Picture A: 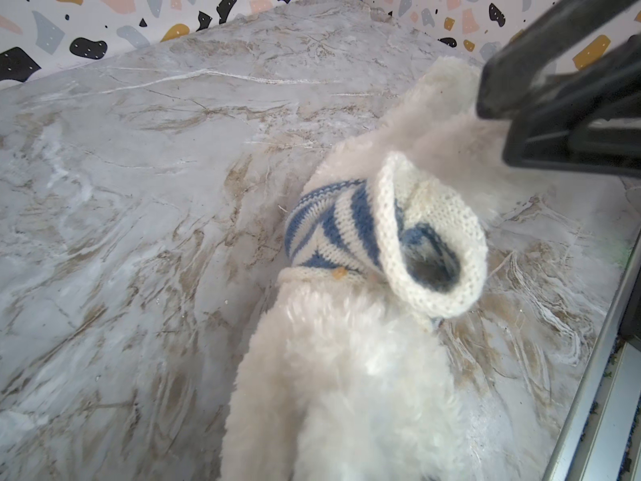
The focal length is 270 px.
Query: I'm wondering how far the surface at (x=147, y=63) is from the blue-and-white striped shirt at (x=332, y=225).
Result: 501 millimeters.
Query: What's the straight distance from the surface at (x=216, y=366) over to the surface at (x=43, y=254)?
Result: 199 millimeters.
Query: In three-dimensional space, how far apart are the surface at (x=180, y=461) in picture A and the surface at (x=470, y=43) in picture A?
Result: 772 millimeters.
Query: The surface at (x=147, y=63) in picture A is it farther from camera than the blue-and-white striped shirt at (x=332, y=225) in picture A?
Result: Yes.
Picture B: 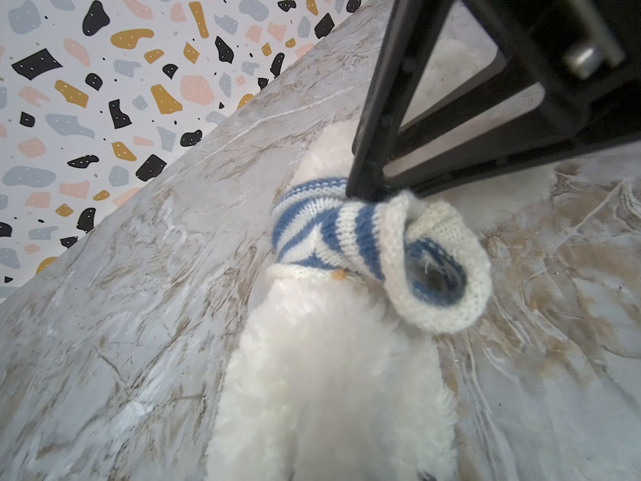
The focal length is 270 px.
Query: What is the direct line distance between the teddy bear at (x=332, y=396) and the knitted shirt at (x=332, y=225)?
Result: 51 millimeters.
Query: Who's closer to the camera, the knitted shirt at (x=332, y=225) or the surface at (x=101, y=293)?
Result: The knitted shirt at (x=332, y=225).
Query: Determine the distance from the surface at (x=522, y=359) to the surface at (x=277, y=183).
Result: 316 millimeters.
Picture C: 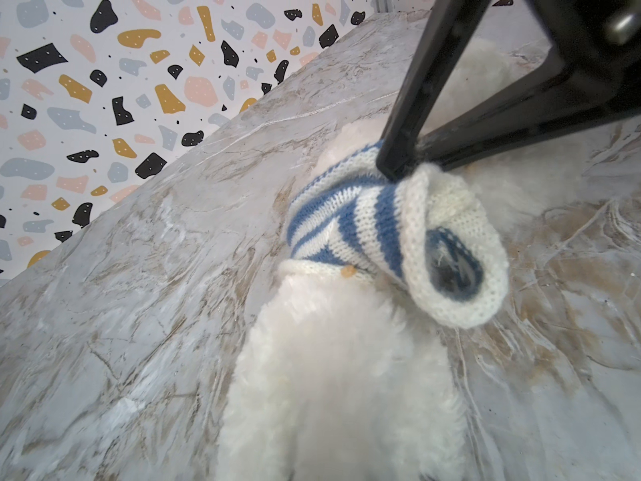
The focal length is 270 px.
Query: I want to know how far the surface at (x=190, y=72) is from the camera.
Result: 562 millimeters.
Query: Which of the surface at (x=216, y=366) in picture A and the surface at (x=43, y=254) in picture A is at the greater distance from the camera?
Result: The surface at (x=43, y=254) in picture A.
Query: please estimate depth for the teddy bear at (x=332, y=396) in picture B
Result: 77 millimeters.
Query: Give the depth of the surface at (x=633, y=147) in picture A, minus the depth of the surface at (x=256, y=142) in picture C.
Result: -423 millimeters.
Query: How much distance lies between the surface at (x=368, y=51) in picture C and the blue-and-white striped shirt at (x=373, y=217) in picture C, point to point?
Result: 583 millimeters.
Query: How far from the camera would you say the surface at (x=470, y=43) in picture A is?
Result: 567 millimeters.
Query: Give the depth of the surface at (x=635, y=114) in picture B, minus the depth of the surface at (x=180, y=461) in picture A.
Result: -132 millimeters.
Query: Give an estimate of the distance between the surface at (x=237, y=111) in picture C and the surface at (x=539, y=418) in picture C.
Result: 688 millimeters.
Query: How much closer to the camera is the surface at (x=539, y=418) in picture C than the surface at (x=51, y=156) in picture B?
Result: 354 millimeters.
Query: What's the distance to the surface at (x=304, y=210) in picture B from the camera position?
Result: 114 millimeters.
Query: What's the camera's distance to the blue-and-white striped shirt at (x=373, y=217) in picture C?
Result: 87 millimeters.
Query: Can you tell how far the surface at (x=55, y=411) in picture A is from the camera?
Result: 202 millimeters.
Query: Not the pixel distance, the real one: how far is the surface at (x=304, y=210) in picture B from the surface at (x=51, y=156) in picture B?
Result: 604 millimeters.
